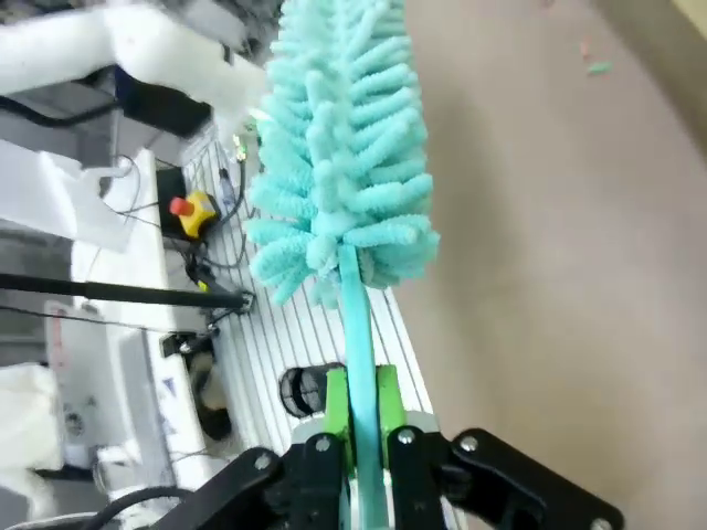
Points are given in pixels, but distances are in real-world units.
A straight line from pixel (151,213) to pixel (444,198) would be 65 centimeters long.
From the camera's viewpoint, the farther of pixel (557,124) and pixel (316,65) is pixel (557,124).
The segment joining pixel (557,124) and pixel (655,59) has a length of 15 centimeters.
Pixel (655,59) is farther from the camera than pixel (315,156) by 15 centimeters.
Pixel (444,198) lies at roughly 46 centimeters from the camera.
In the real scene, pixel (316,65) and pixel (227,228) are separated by 67 centimeters, point to point.
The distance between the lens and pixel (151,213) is 81 centimeters.
